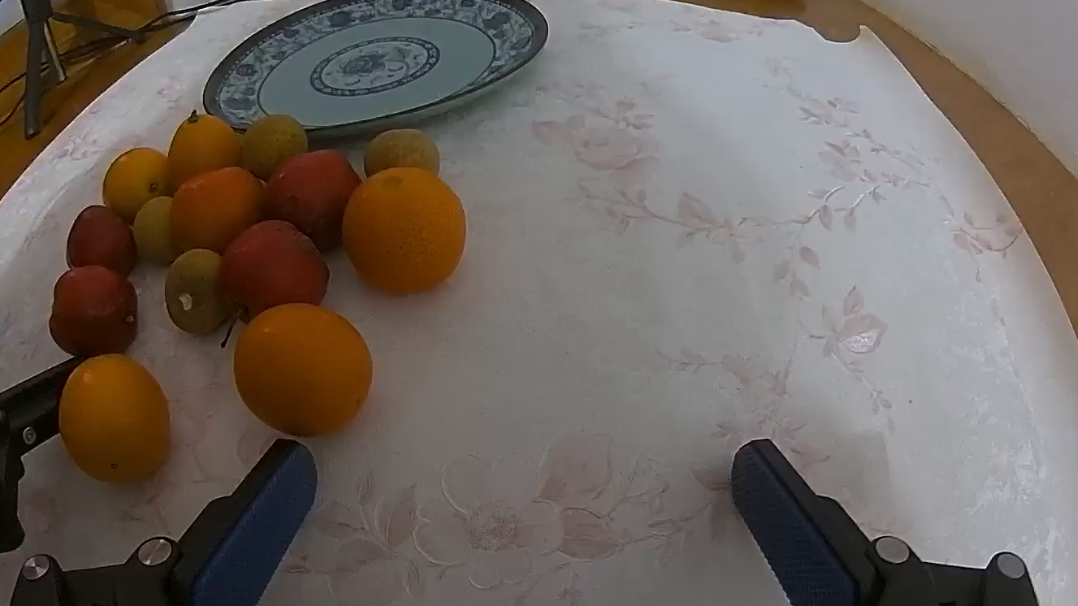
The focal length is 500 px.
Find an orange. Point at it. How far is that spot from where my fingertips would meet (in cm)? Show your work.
Where the fingertips would meet: at (529, 439), depth: about 12.9 cm
Orange: at (404, 222), depth: about 12.5 cm
Forward = object depth - fingertip depth = 12.5 - 12.9 = -0.4 cm
Right of the fingertips: about -3.2 cm
Down from the fingertips: about -5.7 cm
Straight-line distance = sqrt(forward^2 + right^2 + down^2) = sqrt((-0.4)^2 + (-3.2)^2 + (-5.7)^2) = 6.5 cm
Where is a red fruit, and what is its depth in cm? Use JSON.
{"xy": [273, 263], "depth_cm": 11.8}
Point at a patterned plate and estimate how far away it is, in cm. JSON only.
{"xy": [368, 61], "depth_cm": 22.8}
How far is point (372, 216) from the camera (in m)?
0.126
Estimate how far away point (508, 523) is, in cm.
10.5
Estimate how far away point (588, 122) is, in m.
0.197
